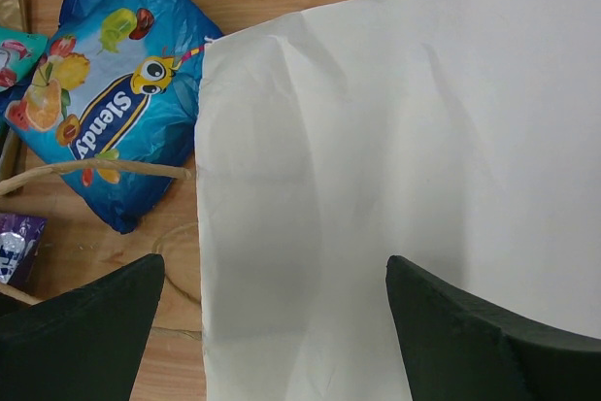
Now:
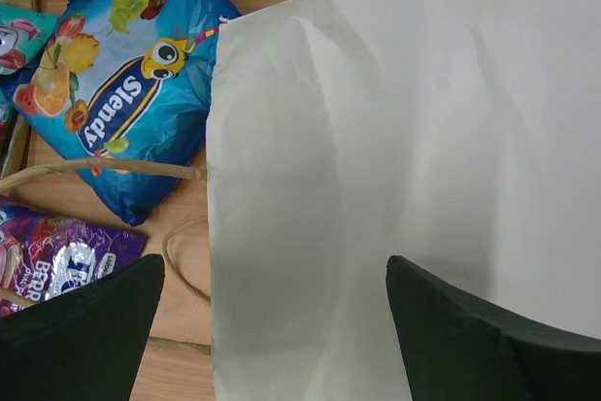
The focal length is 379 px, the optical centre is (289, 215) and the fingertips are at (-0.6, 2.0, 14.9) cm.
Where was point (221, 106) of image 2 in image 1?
[208, 114]
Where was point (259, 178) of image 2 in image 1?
[244, 178]
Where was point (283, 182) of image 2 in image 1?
[266, 182]
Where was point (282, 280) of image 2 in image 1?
[266, 271]
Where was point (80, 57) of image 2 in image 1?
[71, 75]
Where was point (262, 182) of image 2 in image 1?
[246, 182]
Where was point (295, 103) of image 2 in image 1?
[274, 111]
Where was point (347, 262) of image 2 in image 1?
[325, 255]
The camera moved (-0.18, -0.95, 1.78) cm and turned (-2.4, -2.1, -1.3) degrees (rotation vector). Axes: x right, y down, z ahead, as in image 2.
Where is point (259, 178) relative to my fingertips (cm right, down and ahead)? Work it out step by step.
Match in image 1: (244, 178)
Lens distortion: small
Without the rotation = (244, 178) rotated by (2.4, 2.1, 1.3) degrees = (259, 161)
Disparity in y = 161 - 178 = -17 px
Pixels from centre = 161 - 215 = -54 px
Depth = (focal length * move down - pixels from centre * move ahead) / disparity = (379 * (-0.95) - (-54) * 1.78) / (-17) = (-360.05 - (-96.12)) / (-17) = -263.93 / (-17) = 15.5 cm
Right of the camera = (x - centre x) * depth / focal length = (259 - 289) * 15.5 / 379 = -1.2 cm
Down from the camera = (y - centre y) * depth / focal length = (178 - 215) * 15.5 / 379 = -1.5 cm
From the fingertips = (right, down, depth) - fingertips = (-1.2, -1.5, 15.5) - (-0.6, 2.0, 14.9) = (-0.6, -3.5, 0.6) cm
Is that point where the fingertips would close? no
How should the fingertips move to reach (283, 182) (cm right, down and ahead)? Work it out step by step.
Match in image 1: (266, 182)
Lens distortion: small
Without the rotation = (266, 182) rotated by (2.4, 2.1, 1.3) degrees = (281, 166)
Disparity in y = 166 - 182 = -16 px
Pixels from centre = 166 - 215 = -49 px
Depth = (focal length * move down - pixels from centre * move ahead) / disparity = (379 * (-0.95) - (-49) * 1.78) / (-16) = (-360.05 - (-87.22)) / (-16) = -272.83 / (-16) = 17.1 cm
Right of the camera = (x - centre x) * depth / focal length = (283 - 289) * 17.1 / 379 = -0.3 cm
Down from the camera = (y - centre y) * depth / focal length = (182 - 215) * 17.1 / 379 = -1.5 cm
From the fingertips = (right, down, depth) - fingertips = (-0.3, -1.5, 17.1) - (-0.6, 2.0, 14.9) = (0.3, -3.5, 2.2) cm
Is that point where the fingertips would close? no
